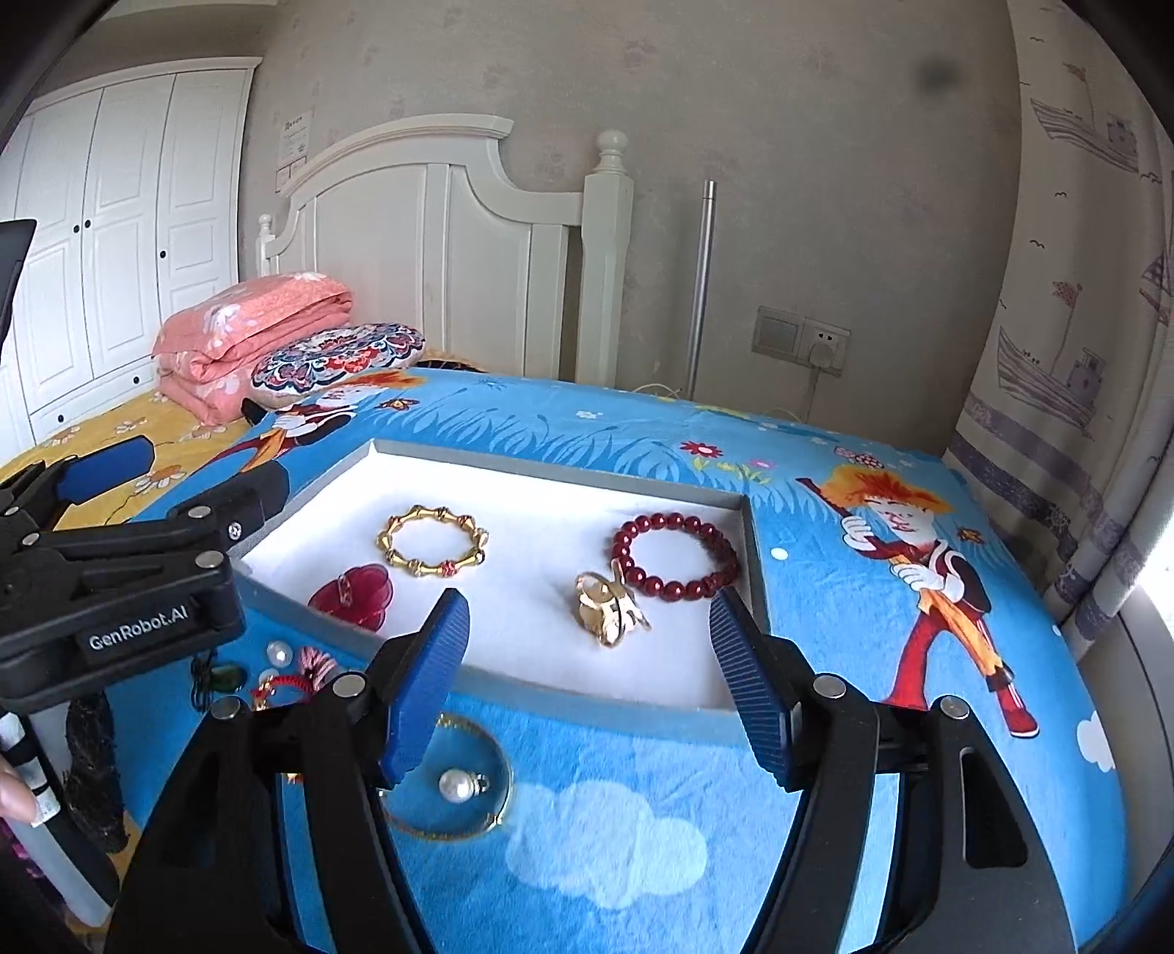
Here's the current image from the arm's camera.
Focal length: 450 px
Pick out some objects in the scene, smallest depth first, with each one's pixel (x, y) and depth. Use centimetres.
gold bangle: [494, 818], 13.4 cm
pearl earring: [457, 786], 13.9 cm
green pendant: [226, 678], 15.9 cm
red heart-shaped hair clip: [361, 596], 20.3 cm
gold hair claw clip: [607, 608], 22.1 cm
gold bangle: [479, 536], 27.4 cm
dark red bead bracelet: [719, 547], 27.6 cm
white shallow box: [547, 525], 29.5 cm
floral pillow: [318, 361], 68.4 cm
folded pink quilt: [220, 331], 75.3 cm

